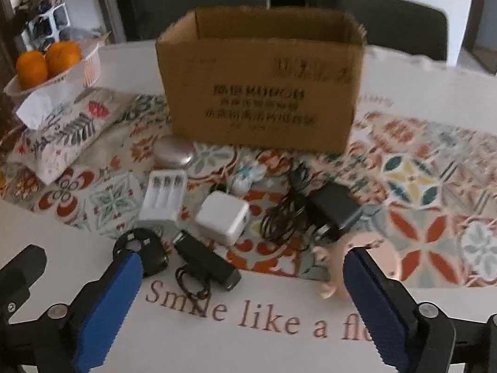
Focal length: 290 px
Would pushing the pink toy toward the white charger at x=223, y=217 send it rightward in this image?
no
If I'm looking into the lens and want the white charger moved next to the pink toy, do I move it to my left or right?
left
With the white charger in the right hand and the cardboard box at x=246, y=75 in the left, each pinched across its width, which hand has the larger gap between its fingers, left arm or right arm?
left arm
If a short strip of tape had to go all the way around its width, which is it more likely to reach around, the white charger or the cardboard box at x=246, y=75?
the white charger
